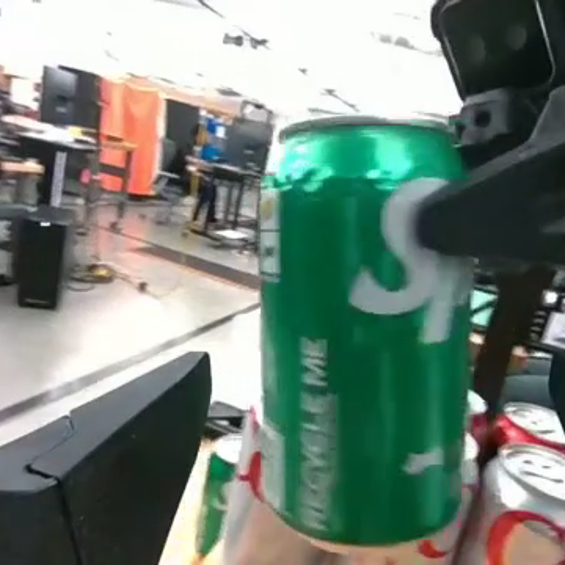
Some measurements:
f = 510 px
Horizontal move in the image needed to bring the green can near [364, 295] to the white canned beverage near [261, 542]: left.
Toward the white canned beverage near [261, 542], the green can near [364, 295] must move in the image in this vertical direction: down.
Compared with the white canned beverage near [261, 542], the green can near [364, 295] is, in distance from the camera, closer.
